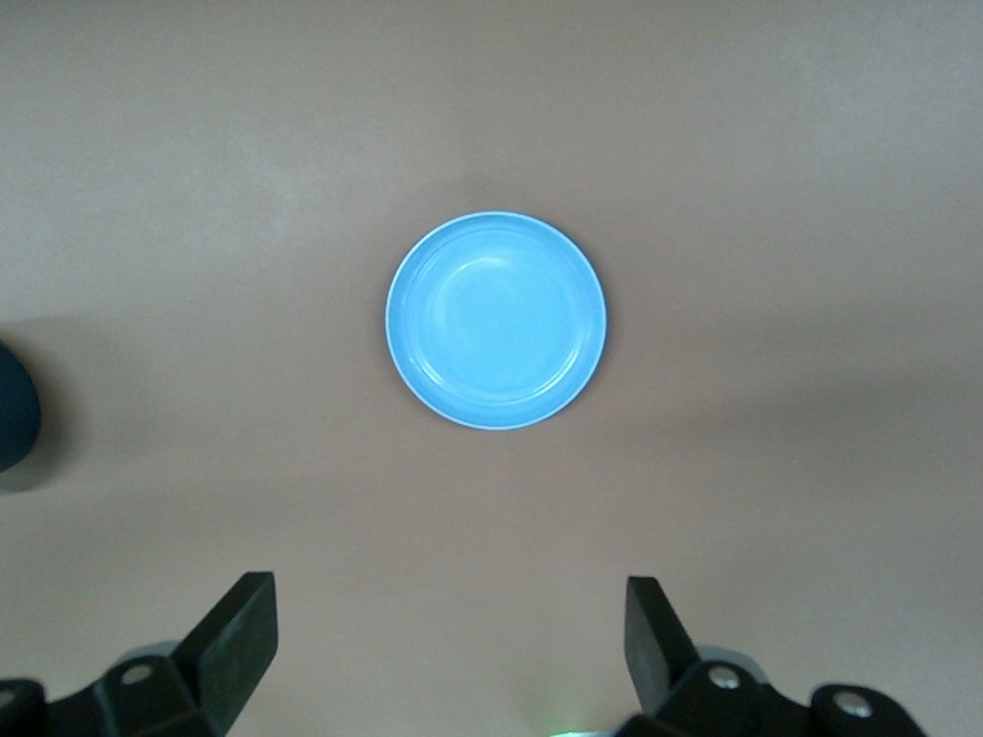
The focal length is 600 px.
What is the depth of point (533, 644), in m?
0.638
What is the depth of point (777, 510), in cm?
58.4
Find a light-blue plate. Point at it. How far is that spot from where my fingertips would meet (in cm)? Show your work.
Where the fingertips would meet: pixel (456, 587), depth ≈ 16.4 cm
Light-blue plate: pixel (496, 318), depth ≈ 55.1 cm
Forward = object depth − fingertip depth = 55.1 − 16.4 = 38.7 cm
Right of the fingertips ≈ 1.2 cm
Down from the fingertips ≈ -10.8 cm
Total distance = √(forward² + right² + down²) = √(38.7² + 1.2² + (-10.8)²) = 40.2 cm
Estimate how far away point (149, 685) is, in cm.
10.3
